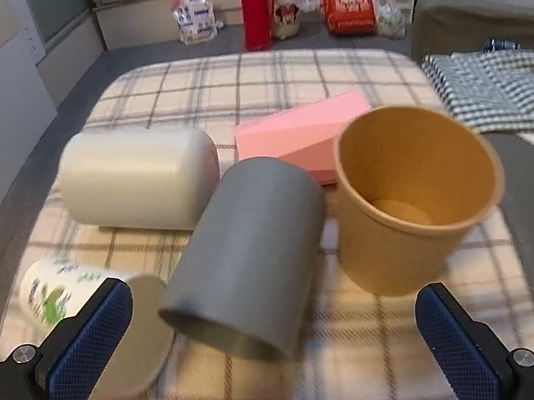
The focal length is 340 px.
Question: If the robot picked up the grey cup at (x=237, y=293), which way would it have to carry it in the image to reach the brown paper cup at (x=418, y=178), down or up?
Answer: up

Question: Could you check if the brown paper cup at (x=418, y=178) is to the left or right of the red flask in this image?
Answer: right

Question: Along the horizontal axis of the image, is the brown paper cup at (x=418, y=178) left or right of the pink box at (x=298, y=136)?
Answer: right

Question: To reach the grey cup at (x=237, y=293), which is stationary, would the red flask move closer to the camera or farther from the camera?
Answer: closer

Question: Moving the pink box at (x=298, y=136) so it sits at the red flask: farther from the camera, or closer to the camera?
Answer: farther

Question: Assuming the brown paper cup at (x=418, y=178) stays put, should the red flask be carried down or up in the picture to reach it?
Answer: down

